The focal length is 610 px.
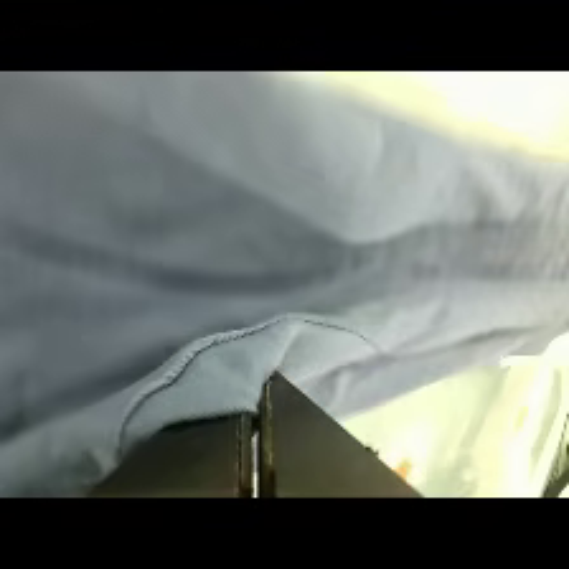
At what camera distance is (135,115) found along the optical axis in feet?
0.715

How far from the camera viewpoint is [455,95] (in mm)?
367

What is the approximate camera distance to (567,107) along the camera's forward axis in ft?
1.598

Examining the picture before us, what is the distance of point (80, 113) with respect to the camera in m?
0.203
